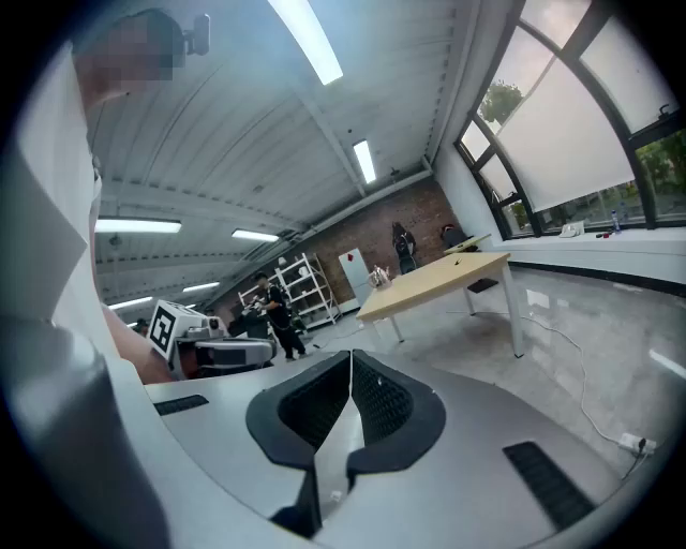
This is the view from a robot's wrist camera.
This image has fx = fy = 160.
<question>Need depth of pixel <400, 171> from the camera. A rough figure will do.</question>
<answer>351 centimeters</answer>
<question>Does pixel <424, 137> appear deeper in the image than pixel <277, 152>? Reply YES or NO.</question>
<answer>YES</answer>
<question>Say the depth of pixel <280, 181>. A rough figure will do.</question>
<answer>221 centimeters</answer>
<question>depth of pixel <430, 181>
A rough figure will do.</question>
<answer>367 centimeters</answer>
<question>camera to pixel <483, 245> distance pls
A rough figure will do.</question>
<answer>297 centimeters</answer>
